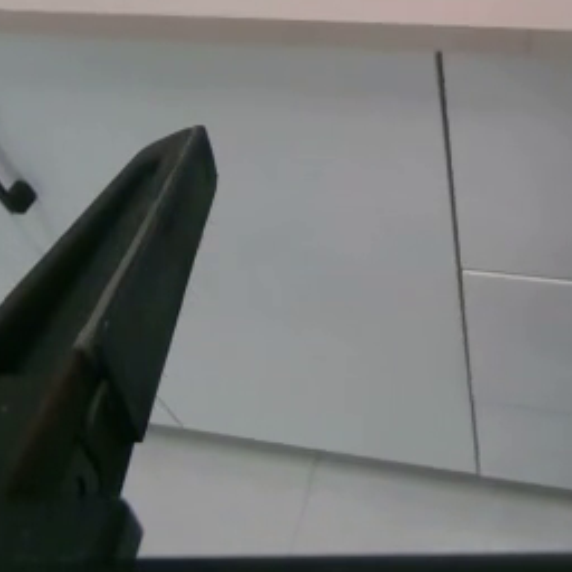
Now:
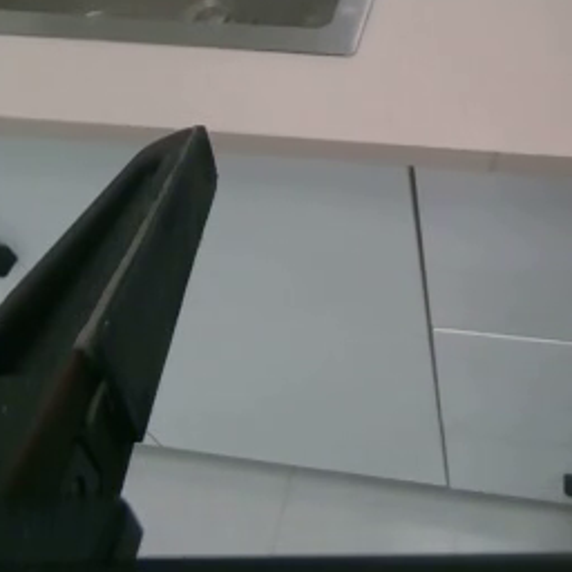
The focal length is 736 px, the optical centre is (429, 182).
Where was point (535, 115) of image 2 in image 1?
out of view
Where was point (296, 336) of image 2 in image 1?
[320, 283]
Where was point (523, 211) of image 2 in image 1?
[561, 111]
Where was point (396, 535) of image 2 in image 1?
[425, 527]
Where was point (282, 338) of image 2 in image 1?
[306, 286]
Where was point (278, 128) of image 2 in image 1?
[300, 10]
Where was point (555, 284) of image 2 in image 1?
out of view
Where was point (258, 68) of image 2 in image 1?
out of view
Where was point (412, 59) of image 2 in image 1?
out of view
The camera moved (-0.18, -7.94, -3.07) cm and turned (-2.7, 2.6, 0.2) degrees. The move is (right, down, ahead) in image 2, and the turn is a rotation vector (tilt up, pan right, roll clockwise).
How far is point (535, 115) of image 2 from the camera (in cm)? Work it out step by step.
Same point in image 1: out of view, so can't triangulate
Estimated depth ≈ 41.7 cm
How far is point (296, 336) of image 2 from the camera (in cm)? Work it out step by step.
Same point in image 1: (320, 283)
Lens distortion: small
With the camera's turn undone = (320, 283) rotated by (2.7, -2.6, -0.2) degrees = (287, 249)
Shift in y = 249 − 336 = -87 px
Pixels from centre = 249 − 182 = 67 px
Depth = (focal length × move down − pixels from centre × move ahead) ÷ shift = (736 × (-7.94) − 67 × (-3.07)) ÷ (-87) = (-5843.84 − (-205.69)) ÷ (-87) = -5638.15 ÷ (-87) = 64.8 cm
